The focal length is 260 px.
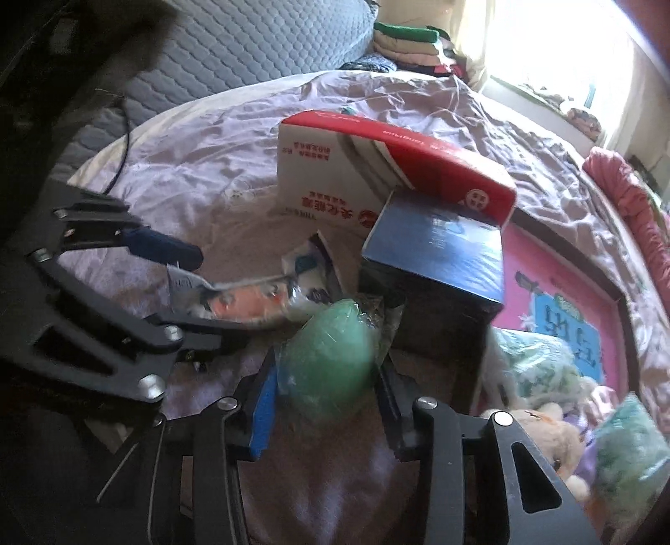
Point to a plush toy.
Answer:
(549, 436)

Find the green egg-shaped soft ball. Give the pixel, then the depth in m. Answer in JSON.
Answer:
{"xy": [331, 361], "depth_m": 0.099}

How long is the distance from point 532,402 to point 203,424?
13.8 cm

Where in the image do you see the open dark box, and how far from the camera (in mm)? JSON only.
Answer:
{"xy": [436, 285], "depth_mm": 108}

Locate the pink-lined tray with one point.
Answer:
(557, 302)

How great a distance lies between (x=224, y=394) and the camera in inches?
4.62

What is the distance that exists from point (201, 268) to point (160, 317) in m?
0.095

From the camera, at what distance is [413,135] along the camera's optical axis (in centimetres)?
16.3

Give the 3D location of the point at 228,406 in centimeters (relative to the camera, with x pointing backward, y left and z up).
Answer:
(-7.3, 3.3, -3.8)

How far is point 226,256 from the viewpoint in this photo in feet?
0.580

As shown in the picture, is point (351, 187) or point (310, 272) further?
point (351, 187)

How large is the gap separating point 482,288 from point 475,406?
0.054 metres

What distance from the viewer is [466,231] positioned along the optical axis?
12.9 centimetres

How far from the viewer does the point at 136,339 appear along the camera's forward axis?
0.068 meters

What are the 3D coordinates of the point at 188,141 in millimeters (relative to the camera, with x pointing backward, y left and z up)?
(-288, 204, 209)

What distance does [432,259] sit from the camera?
0.377ft

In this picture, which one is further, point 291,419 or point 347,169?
point 347,169

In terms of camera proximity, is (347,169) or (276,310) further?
(347,169)

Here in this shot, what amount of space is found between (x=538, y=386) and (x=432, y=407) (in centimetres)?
7.6

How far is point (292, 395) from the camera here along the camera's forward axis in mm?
99

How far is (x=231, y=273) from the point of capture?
168 mm
